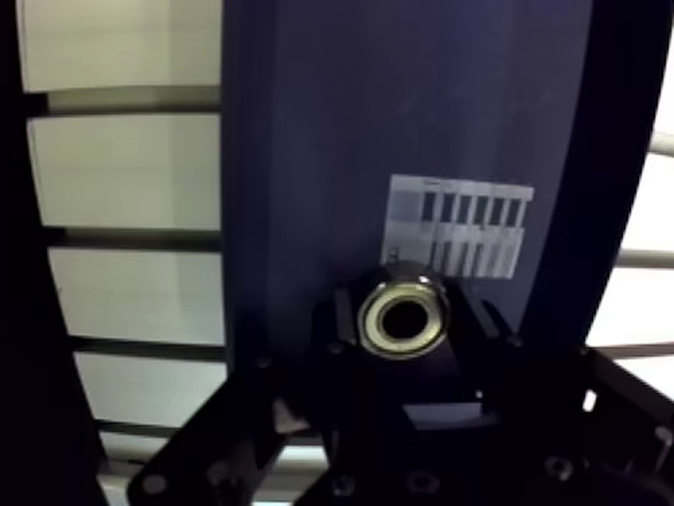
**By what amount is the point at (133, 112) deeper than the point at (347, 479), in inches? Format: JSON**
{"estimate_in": 2.5}

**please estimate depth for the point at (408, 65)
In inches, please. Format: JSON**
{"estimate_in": 5.7}

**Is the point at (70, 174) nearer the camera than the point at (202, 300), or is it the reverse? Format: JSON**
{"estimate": "point at (70, 174)"}

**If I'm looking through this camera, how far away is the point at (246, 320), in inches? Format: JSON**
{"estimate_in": 6.6}

